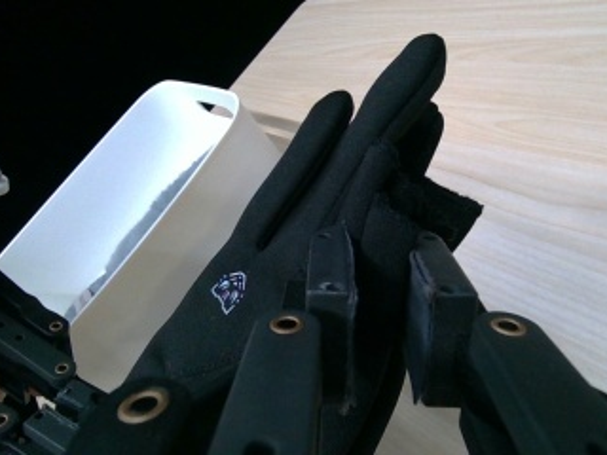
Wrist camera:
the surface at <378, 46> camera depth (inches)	17.4
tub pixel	<120, 207>
